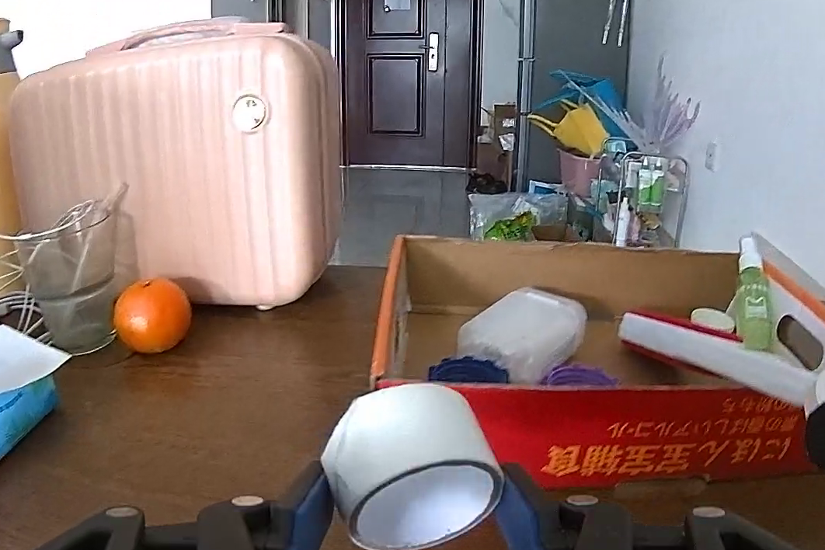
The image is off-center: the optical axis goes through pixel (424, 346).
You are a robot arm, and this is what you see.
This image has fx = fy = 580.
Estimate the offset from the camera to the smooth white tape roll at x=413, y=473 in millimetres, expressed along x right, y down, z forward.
(-1, 31, 129)
